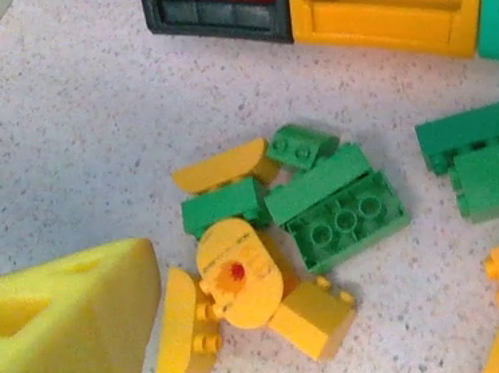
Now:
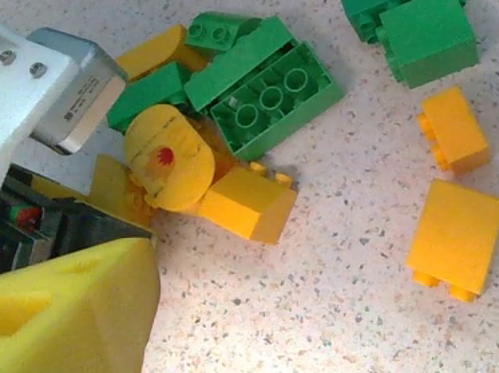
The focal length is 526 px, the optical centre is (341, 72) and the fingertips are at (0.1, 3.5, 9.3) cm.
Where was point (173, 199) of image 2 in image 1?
[242, 316]
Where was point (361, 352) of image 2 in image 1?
out of view
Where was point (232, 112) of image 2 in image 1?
[306, 229]
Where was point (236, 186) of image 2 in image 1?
[307, 305]
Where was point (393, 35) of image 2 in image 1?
[465, 179]
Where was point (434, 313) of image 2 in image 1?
out of view
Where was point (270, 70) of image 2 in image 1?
[346, 193]
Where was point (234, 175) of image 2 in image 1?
[303, 292]
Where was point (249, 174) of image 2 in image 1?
[316, 290]
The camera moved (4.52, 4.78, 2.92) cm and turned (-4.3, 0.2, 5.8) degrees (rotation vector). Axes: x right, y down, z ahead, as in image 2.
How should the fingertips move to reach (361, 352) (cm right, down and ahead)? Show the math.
Same point in image 1: out of view, so can't triangulate
Estimated depth ~ 23.4 cm
Right of the camera = (x - centre x) * depth / focal length = (361 - 341) * 23.4 / 526 = 0.9 cm
Down from the camera = (y - centre y) * depth / focal length = (352 - 72) * 23.4 / 526 = 12.5 cm
From the fingertips = (right, down, depth) - fingertips = (0.9, 12.5, 23.4) - (0.1, 3.5, 9.3) = (0.8, 9.0, 14.1) cm
Would the fingertips close on that exact spot? no
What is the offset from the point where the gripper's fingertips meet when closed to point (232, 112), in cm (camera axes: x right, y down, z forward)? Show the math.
Same point in image 1: (306, 229)
Lens distortion: small
With the camera's turn undone = (306, 229) rotated by (4.3, -0.2, -5.8) degrees = (319, 190)
Disparity in x = 319 - 232 = 87 px
Pixels from centre = 319 - 341 = -22 px
Depth = (focal length * move right - pixels from centre * move ahead) / disparity = (526 * 4.52 - (-22) * 2.92) / 87 = (2377.52 - (-64.24)) / 87 = 2441.76 / 87 = 28.1 cm
Right of the camera = (x - centre x) * depth / focal length = (232 - 341) * 28.1 / 526 = -5.8 cm
Down from the camera = (y - centre y) * depth / focal length = (112 - 72) * 28.1 / 526 = 2.1 cm
From the fingertips = (right, down, depth) - fingertips = (-5.8, 2.1, 28.1) - (0.1, 3.5, 9.3) = (-5.9, -1.4, 18.8) cm
Would the fingertips close on that exact spot? no
